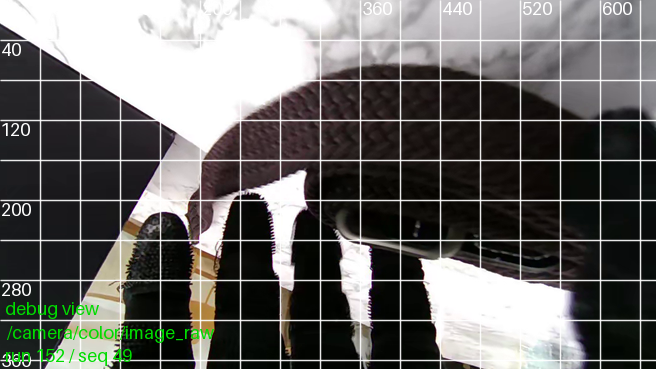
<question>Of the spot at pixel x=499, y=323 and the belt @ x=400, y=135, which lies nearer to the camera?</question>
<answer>the belt @ x=400, y=135</answer>
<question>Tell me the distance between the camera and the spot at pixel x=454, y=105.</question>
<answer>0.08 m</answer>
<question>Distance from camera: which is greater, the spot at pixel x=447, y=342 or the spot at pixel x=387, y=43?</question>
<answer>the spot at pixel x=447, y=342</answer>
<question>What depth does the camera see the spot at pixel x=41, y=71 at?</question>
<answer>0.14 m</answer>
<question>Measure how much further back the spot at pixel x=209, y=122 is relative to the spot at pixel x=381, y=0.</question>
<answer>0.08 m</answer>
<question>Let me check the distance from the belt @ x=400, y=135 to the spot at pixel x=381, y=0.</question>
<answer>0.03 m</answer>
